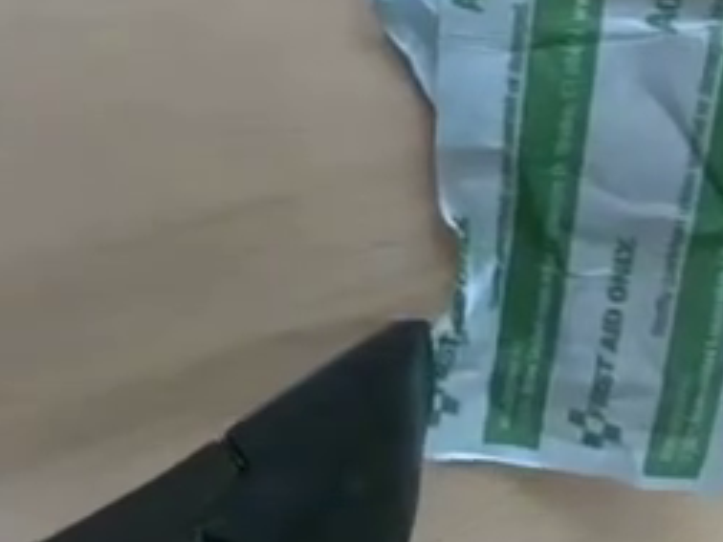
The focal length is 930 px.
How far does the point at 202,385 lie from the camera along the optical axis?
3.60 inches

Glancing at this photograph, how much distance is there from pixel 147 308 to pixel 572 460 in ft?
0.15

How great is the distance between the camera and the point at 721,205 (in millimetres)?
84

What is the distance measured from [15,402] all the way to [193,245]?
2.1 centimetres

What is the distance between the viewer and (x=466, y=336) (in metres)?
0.09

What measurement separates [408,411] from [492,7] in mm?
40

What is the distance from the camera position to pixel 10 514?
3.67 inches

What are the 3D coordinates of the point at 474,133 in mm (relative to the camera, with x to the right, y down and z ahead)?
(11, -13, 84)

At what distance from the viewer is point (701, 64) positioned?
0.259ft

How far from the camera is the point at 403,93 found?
8.3cm

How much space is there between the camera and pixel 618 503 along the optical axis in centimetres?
10.4

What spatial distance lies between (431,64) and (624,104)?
1.8 cm

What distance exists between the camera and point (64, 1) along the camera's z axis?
7.8 cm

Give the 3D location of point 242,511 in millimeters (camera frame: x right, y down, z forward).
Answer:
(-8, 16, 65)
